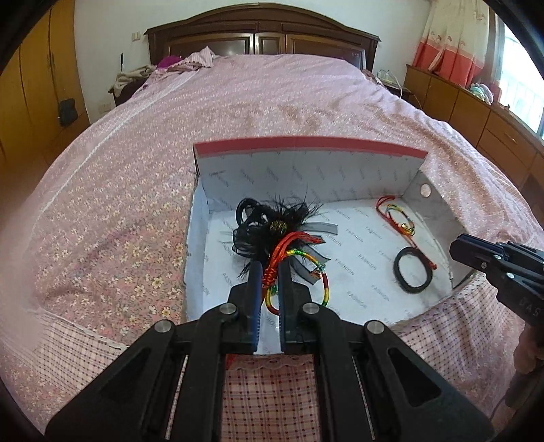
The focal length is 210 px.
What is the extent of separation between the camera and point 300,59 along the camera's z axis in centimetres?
114.1

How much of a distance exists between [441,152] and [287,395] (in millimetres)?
573

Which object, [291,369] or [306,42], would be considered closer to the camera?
[291,369]

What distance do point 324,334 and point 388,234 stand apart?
19.3 centimetres

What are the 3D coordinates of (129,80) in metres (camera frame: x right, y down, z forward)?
(-1.058, -1.041, 1.062)

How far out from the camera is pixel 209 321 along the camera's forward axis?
2.78 inches

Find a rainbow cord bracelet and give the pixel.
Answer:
[320, 272]

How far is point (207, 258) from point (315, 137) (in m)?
0.154

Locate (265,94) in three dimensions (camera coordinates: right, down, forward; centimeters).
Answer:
(-1.2, -40.2, 60.0)

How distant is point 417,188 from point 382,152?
87 mm

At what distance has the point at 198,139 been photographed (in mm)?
353

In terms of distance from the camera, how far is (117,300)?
0.147 metres

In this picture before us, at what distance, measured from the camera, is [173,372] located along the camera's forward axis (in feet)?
0.177

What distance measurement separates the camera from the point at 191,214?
16.2cm

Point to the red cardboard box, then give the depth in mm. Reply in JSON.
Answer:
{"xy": [306, 144], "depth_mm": 189}

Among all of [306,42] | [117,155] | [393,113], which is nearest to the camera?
[117,155]

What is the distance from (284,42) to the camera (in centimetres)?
125.2

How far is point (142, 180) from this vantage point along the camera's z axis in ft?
0.870

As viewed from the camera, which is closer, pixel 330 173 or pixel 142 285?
pixel 142 285
